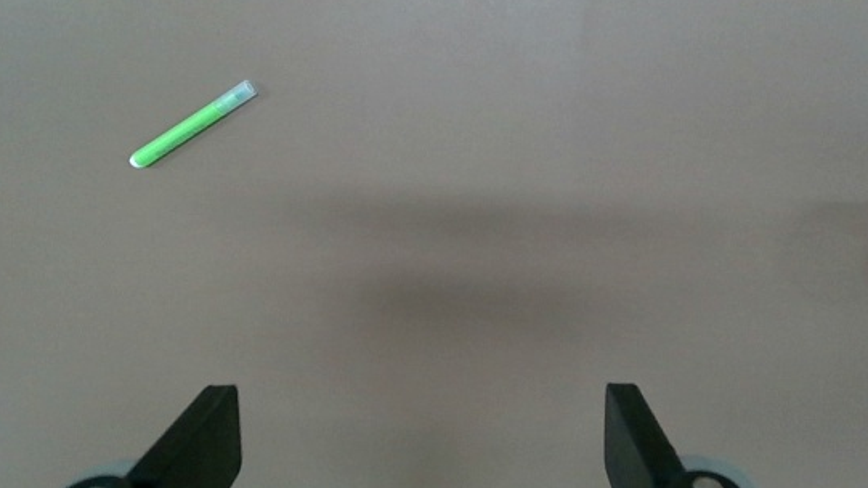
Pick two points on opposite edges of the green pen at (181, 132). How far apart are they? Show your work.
True span: about 13.5 cm
Opposite edges: (131, 166), (253, 86)
Span in pixels = sqrt((253 - 131)^2 + (166 - 86)^2) = 146 px
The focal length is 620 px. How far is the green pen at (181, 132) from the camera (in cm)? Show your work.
Distance = focal length * true span / span in pixels = 620 * 13.5 / 146 = 57.3 cm
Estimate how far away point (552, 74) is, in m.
0.534
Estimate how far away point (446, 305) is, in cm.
57.2
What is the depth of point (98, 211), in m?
0.576
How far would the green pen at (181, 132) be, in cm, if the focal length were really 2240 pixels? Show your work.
Distance = focal length * true span / span in pixels = 2240 * 13.5 / 146 = 207.1 cm
